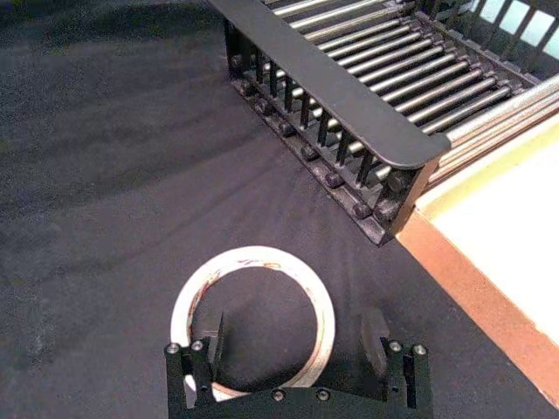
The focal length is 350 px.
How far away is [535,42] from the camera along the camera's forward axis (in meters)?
0.37

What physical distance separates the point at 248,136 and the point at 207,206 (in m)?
0.08

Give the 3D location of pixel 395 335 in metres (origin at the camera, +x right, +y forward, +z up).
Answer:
(0.066, 0.199, -0.070)

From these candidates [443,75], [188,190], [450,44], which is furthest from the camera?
[450,44]

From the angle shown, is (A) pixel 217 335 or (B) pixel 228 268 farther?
(B) pixel 228 268

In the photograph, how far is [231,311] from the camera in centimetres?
20.8

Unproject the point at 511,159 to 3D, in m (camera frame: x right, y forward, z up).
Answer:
(0.166, 0.247, 0.040)

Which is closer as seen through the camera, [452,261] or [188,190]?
[452,261]

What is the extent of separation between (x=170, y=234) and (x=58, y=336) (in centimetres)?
8.8

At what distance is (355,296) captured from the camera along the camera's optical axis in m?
0.21

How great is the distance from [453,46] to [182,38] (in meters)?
0.29

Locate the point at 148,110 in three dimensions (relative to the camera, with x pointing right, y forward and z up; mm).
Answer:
(-122, 314, 96)

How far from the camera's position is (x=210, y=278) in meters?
0.21

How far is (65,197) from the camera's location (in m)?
0.26

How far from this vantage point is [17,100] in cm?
32.2

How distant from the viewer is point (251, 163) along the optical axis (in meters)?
0.28

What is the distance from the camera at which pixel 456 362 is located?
0.626 feet

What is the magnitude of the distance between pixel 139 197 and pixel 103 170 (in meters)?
0.04

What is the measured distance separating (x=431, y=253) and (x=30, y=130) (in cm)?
33.9

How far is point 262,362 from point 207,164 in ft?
0.51

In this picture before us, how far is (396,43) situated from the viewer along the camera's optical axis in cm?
35.5

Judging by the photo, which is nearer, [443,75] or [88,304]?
[88,304]

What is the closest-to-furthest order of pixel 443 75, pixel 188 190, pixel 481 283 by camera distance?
pixel 481 283 < pixel 188 190 < pixel 443 75
